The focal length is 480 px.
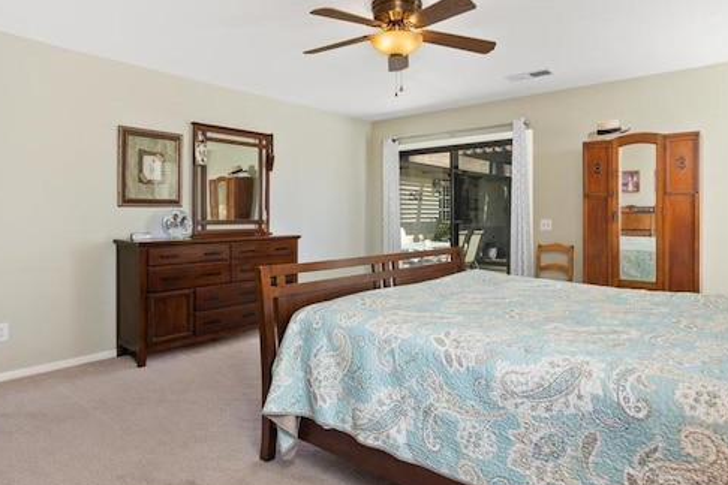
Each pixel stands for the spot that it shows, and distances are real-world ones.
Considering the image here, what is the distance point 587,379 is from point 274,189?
4.05m

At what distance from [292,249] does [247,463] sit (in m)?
2.61

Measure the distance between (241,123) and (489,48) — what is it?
274 centimetres

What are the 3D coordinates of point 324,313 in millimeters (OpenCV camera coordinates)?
(-165, 293, 2004)

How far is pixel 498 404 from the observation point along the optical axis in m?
1.49

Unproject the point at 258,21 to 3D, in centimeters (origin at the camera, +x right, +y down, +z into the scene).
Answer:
(-67, -140, 297)

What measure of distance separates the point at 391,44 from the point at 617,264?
2.68m

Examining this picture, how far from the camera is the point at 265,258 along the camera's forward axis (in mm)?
4385

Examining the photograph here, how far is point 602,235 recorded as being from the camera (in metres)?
4.04

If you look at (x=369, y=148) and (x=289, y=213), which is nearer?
(x=289, y=213)

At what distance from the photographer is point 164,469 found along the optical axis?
215cm

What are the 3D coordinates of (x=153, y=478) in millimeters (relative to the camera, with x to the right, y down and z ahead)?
(-895, 1000, 2078)

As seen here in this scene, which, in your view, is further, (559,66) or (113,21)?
(559,66)

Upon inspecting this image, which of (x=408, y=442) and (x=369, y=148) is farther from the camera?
(x=369, y=148)

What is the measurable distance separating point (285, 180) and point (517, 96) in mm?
2535

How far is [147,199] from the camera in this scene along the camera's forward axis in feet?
13.1

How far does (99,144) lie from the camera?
12.0 feet

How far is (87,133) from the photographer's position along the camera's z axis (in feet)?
11.8

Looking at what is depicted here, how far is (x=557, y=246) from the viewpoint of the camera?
4.59m

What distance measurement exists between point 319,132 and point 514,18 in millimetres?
2908

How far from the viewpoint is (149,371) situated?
11.4 feet

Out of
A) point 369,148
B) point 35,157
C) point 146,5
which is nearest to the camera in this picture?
point 146,5

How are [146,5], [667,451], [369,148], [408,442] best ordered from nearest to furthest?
[667,451] < [408,442] < [146,5] < [369,148]
